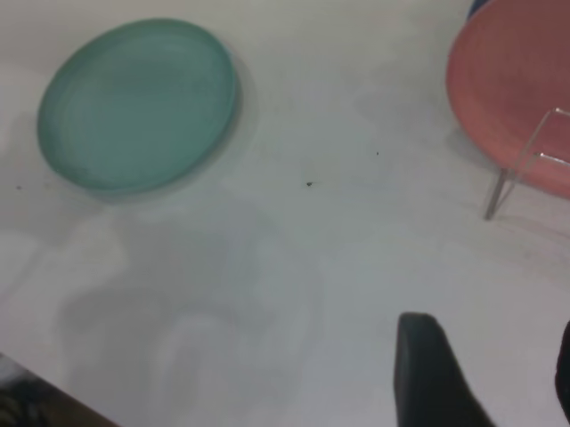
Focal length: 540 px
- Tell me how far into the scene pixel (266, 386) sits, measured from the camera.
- 16.0 in
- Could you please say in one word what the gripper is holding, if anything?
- Nothing
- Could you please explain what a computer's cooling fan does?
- It moves air through the computer to carry heat away from its components.
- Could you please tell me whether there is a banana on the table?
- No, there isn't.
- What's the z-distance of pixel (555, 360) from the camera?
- 14.7 in
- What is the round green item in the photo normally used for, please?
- It looks like a plate, which is normally used for serving or holding food.
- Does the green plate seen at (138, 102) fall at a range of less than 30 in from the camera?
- Yes
